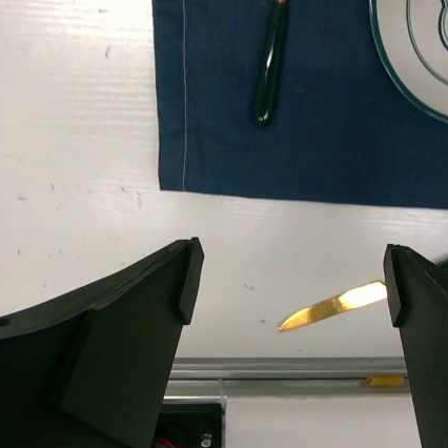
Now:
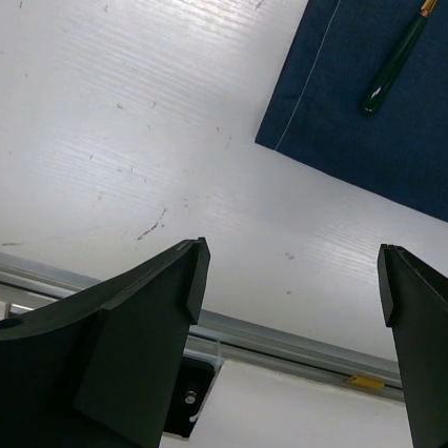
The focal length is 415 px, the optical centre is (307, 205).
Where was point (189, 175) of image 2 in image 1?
[116, 240]
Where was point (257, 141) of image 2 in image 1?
[162, 188]
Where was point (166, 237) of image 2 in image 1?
hidden
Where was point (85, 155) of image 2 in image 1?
[12, 251]
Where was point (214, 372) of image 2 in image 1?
[222, 410]
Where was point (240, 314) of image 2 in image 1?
[224, 353]
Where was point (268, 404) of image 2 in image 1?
[287, 426]
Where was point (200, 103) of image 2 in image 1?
[94, 170]
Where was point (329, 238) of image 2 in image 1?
[281, 258]
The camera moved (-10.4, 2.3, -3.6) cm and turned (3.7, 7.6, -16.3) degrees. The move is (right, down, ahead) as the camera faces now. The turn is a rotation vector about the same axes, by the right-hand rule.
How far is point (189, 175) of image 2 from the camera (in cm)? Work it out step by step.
Same point in image 1: (116, 240)
Lens distortion: small
Without the rotation = (116, 240) rotated by (-3.7, -7.6, 16.3) degrees = (38, 203)
Disparity in x = 38 - 189 = -151 px
Pixels from centre = 38 - 307 = -269 px
Depth = (focal length × move right - pixels from centre × move ahead) / disparity = (415 × (-10.4) - (-269) × (-3.6)) / (-151) = (-4316 - 968.4) / (-151) = -5284.4 / (-151) = 35.0 cm
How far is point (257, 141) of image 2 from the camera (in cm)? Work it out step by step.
Same point in image 1: (162, 188)
Lens distortion: small
Without the rotation = (162, 188) rotated by (-3.7, -7.6, 16.3) degrees = (106, 164)
Disparity in x = 106 - 257 = -151 px
Pixels from centre = 106 - 307 = -201 px
Depth = (focal length × move right - pixels from centre × move ahead) / disparity = (415 × (-10.4) - (-201) × (-3.6)) / (-151) = (-4316 - 723.6) / (-151) = -5039.6 / (-151) = 33.4 cm
